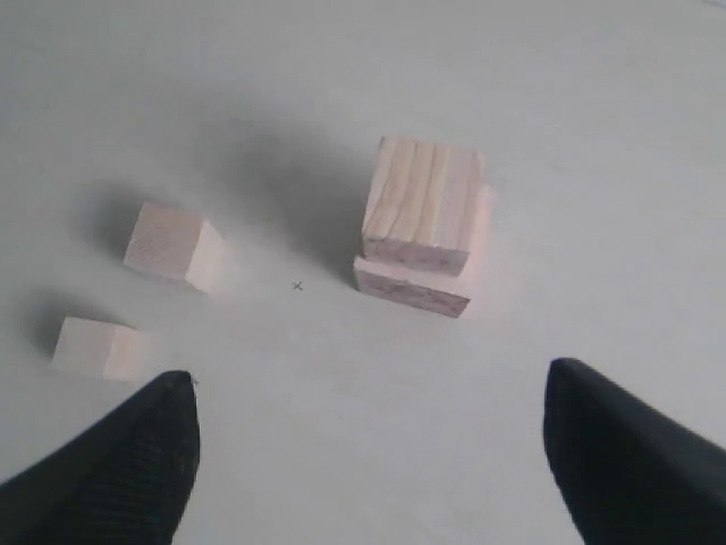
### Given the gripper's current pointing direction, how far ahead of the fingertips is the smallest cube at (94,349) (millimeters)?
248 mm from the fingertips.

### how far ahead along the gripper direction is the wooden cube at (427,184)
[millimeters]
The wooden cube at (427,184): 199 mm.

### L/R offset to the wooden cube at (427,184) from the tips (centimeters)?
I'd say 3.7 cm right.

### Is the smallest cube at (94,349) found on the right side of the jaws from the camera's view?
nope

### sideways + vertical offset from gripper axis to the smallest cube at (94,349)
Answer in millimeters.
You'd move 186 mm left and 129 mm down.

